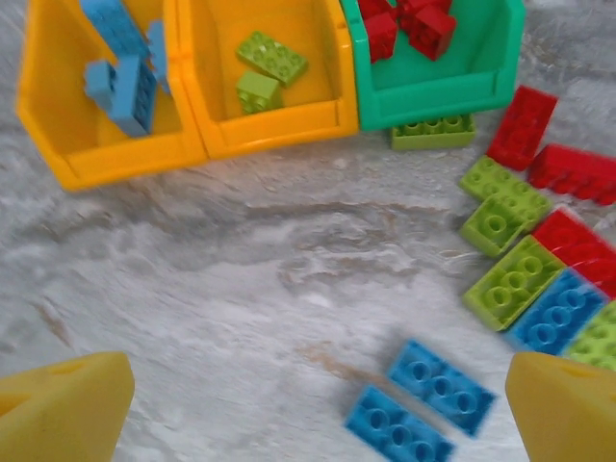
Prompt: If the lime green brick @ x=507, y=289 should be pushed away from the blue lego @ x=110, y=18, do the fingers go on its left or right side in the camera image?
a) right
b) left
Response: b

Prompt: Suppose a bug flipped the camera feed horizontally. Would the blue brick @ x=426, y=375 then show up to the left or right of the blue lego @ x=110, y=18?
a) right
b) left
Response: b

Prompt: Moving the lime green brick @ x=507, y=289 away from the photo's centre by pulling: which side is the puller on, right or left?
a) left
b) right
Response: b

Prompt: If the photo were a map with north at the top, would the blue lego @ x=110, y=18 be south of the blue brick @ x=426, y=375?
a) yes
b) no
Response: b

Prompt: The blue brick @ x=426, y=375 lands on which side, left or right, if the image is flipped top-to-bottom?
a) right
b) left
Response: a

